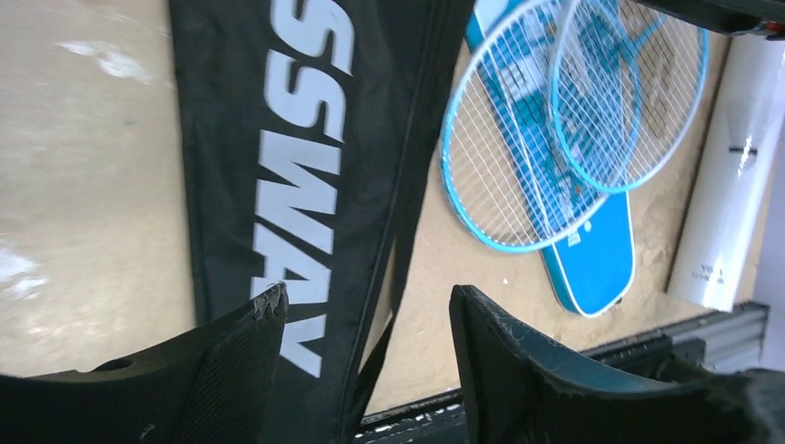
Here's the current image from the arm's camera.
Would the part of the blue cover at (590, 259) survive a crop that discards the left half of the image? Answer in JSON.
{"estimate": "yes"}

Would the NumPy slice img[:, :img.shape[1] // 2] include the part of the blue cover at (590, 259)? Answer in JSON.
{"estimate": "no"}

